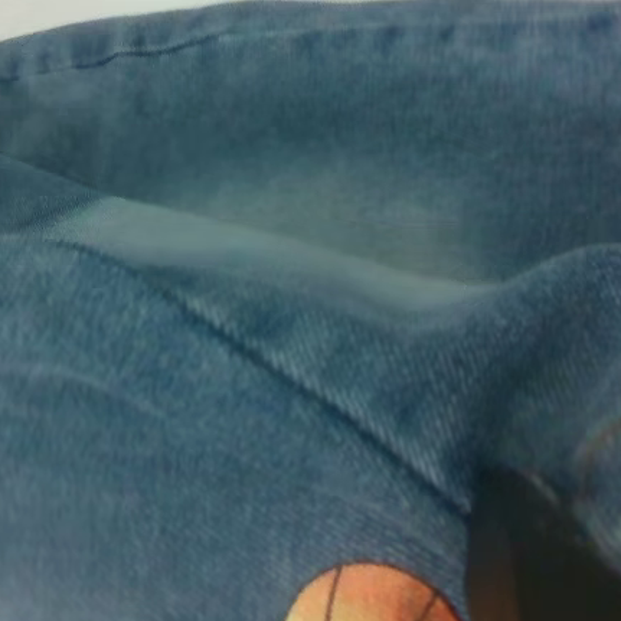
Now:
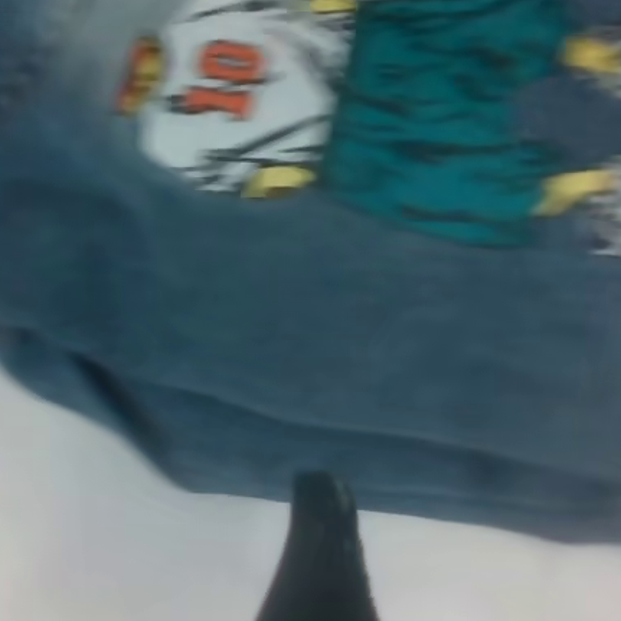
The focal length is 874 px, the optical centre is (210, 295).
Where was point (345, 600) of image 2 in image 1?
on the gripper
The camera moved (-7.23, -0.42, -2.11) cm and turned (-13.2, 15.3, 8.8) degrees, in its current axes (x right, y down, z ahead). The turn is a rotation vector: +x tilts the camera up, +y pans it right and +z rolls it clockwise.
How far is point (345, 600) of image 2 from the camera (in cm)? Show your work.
In image 1: it moves with the camera, so can't triangulate
Depth ≈ 9.1 cm
